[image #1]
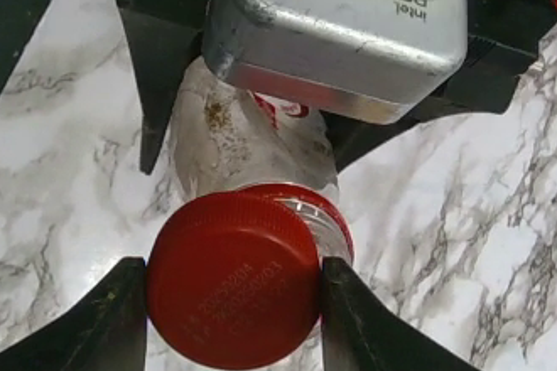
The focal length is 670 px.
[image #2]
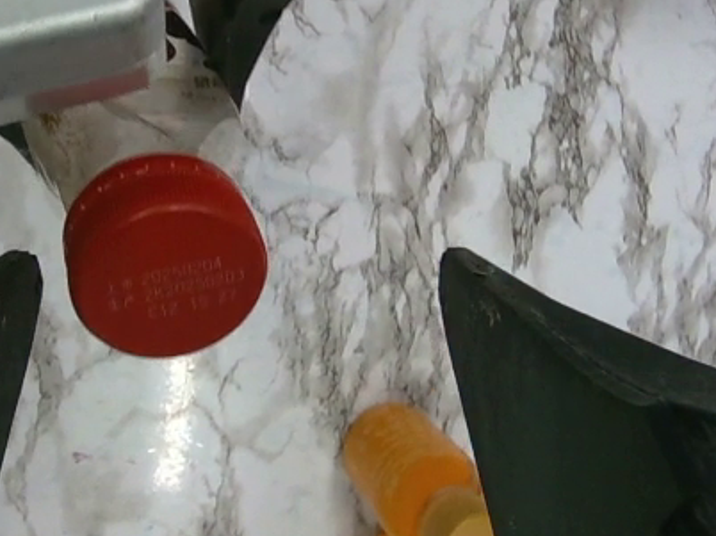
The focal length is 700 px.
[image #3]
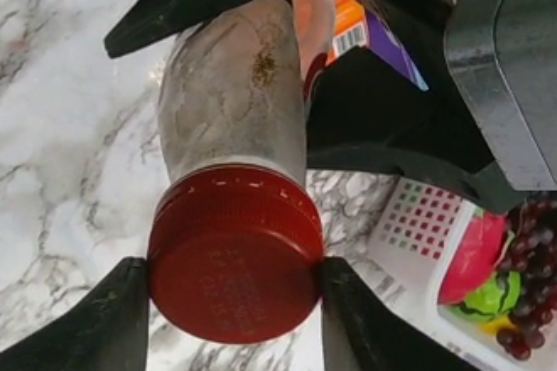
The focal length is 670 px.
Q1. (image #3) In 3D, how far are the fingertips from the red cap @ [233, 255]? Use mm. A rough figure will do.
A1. 13

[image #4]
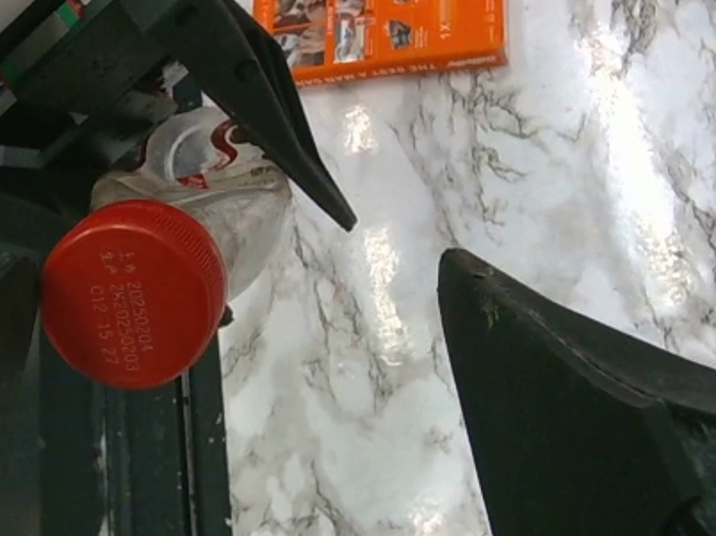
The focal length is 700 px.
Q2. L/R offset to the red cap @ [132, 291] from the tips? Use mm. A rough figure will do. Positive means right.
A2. -22

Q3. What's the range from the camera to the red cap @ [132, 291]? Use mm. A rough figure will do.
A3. 146

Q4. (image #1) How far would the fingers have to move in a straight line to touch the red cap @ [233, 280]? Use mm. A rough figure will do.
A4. 12

